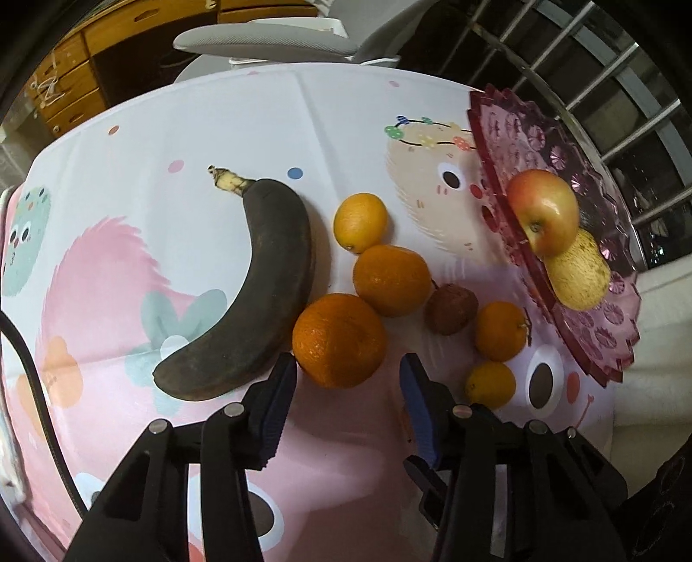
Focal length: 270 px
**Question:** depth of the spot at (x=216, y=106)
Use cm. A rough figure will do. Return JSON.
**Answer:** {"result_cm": 17}

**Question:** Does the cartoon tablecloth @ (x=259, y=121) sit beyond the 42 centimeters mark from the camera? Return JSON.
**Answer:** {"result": false}

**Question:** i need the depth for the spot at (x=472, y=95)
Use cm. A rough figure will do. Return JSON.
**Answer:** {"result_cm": 13}

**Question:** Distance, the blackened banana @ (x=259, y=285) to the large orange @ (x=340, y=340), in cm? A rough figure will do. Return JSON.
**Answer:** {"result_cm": 4}

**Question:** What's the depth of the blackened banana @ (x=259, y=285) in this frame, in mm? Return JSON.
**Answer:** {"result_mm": 118}

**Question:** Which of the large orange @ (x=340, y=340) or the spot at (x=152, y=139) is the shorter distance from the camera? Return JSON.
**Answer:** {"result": "large orange @ (x=340, y=340)"}

